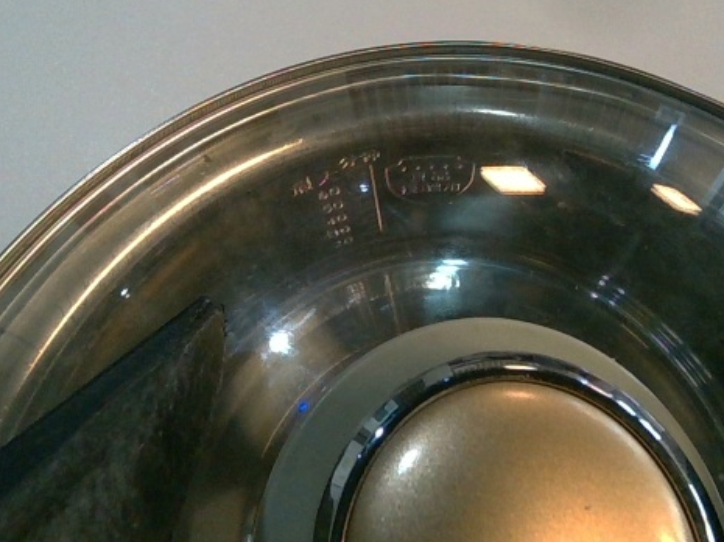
Prompt: how much do we shift the wrist sideways to center the fingers on the lid knob at (520, 477)
Response: Right 0.003 m

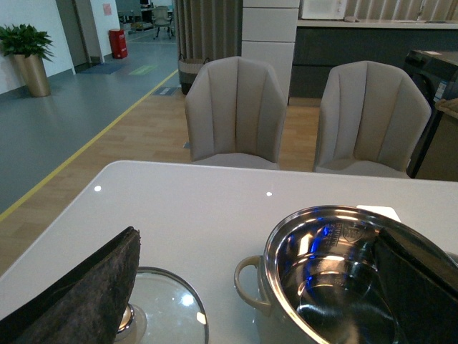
Prompt: how much do we shift the wrist sideways to center the fingers on the pot at (275, 251)
a. left 0.053 m
b. right 0.053 m
Response: b

